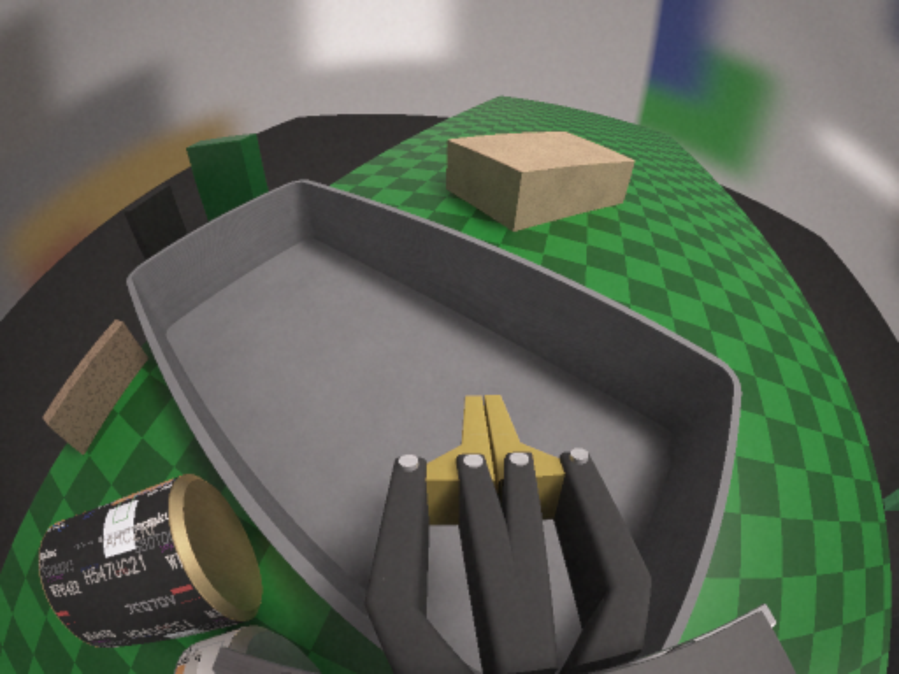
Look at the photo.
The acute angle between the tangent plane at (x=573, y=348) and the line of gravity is 0 degrees.
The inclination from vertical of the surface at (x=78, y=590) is 65 degrees.
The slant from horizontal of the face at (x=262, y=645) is 90 degrees.
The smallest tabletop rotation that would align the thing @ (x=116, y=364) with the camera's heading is 12 degrees.
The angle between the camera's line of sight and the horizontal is 47 degrees.
